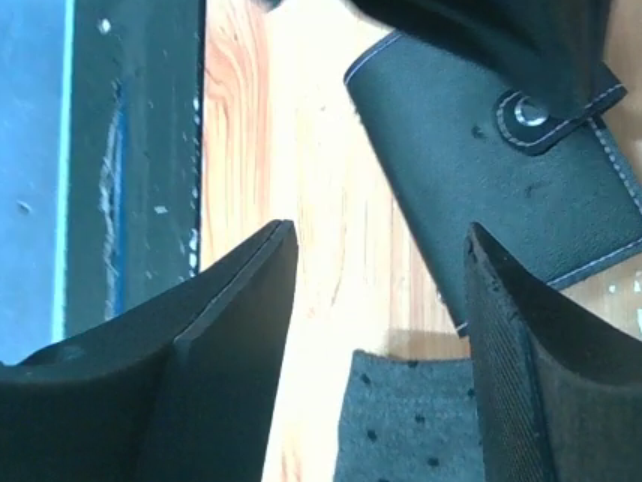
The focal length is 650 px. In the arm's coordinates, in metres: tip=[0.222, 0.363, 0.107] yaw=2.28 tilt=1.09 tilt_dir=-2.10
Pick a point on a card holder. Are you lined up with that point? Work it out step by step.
Card holder: at (557, 200)
Spot straight below the gripper: (514, 237)
Gap right in the image ≈ 0.021 m
Gap up in the image ≈ 0.011 m
Image right, in the arm's axes = (cos(yaw), sin(yaw)) = (cos(2.28), sin(2.28)) = (-0.651, 0.759)
Image up, in the arm's axes = (-sin(yaw), cos(yaw)) = (-0.759, -0.651)
Move = gap right × image right + gap up × image up = 0.021 × (-0.651, 0.759) + 0.011 × (-0.759, -0.651) = (-0.022, 0.009) m
Goal = tip + move = (0.222, 0.363) + (-0.022, 0.009) = (0.200, 0.372) m
Distance to move = √((-0.022)² + 0.009²) = 0.024 m
Lined up (within 0.02 m)? 0.024 ≥ 0.02, so no
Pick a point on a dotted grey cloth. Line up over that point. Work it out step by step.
Dotted grey cloth: at (411, 460)
Spot straight below the gripper: (514, 237)
Gap right in the image ≈ -0.039 m
Gap up in the image ≈ -0.079 m
Image right, in the arm's axes = (cos(yaw), sin(yaw)) = (cos(2.28), sin(2.28)) = (-0.651, 0.759)
Image up, in the arm's axes = (-sin(yaw), cos(yaw)) = (-0.759, -0.651)
Move = gap right × image right + gap up × image up = -0.039 × (-0.651, 0.759) + (-0.079) × (-0.759, -0.651) = (0.085, 0.022) m
Goal = tip + move = (0.222, 0.363) + (0.085, 0.022) = (0.307, 0.385) m
Distance to move = √(0.085² + 0.022²) = 0.088 m
Lined up before moving (within 0.02 m)? 0.088 ≥ 0.02, so no
